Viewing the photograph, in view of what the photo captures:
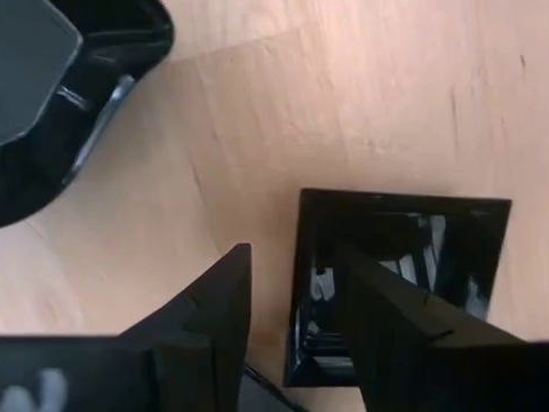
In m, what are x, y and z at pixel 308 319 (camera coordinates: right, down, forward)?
(0.010, 0.034, 0.113)

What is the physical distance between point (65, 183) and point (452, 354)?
87 mm

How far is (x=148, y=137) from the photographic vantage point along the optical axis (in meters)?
0.11

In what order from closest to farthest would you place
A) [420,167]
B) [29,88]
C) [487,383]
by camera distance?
1. [487,383]
2. [29,88]
3. [420,167]

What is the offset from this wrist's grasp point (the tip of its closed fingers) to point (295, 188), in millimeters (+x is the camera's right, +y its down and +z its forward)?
(0, -24, 10)

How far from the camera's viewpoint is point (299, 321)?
0.11 meters

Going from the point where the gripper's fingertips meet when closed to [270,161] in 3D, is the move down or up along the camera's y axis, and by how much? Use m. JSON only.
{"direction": "up", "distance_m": 0.032}

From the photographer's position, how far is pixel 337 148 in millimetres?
118

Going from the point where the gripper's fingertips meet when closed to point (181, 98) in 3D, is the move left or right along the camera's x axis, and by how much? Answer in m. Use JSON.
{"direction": "left", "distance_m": 0.034}

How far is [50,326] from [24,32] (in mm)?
89

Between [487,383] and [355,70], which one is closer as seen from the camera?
[487,383]

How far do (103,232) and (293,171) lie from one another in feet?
0.21

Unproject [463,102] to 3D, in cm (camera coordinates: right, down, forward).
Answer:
(6.0, -3.3, 12.0)

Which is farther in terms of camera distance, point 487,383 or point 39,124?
point 39,124

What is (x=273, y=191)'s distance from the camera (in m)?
0.12

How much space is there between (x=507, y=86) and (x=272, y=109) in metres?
0.08

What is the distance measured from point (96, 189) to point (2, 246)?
35 mm

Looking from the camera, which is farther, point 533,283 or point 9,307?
point 533,283

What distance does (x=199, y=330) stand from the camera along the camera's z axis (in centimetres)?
6.0

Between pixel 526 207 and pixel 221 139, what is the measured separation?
4.21 inches

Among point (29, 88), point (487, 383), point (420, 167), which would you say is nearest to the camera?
point (487, 383)

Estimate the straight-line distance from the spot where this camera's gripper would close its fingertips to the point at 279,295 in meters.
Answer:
0.02

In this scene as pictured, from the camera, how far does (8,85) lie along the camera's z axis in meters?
0.10

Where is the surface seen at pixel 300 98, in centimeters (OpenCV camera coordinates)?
(0.8, -3.3, 11.3)

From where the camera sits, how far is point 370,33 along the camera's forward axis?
0.367 feet

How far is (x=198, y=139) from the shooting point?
11.2 cm

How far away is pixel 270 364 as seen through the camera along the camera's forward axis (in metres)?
0.13
